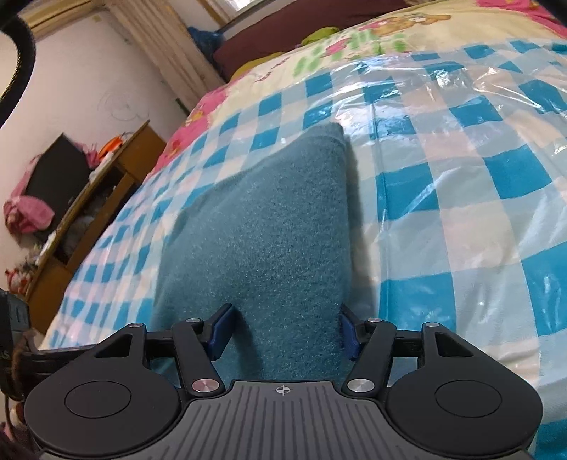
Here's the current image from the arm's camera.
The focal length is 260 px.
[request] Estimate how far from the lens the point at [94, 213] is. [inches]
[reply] 45.8 inches
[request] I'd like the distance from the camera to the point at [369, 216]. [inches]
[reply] 8.8 inches
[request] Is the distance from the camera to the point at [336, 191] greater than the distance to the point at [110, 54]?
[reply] No
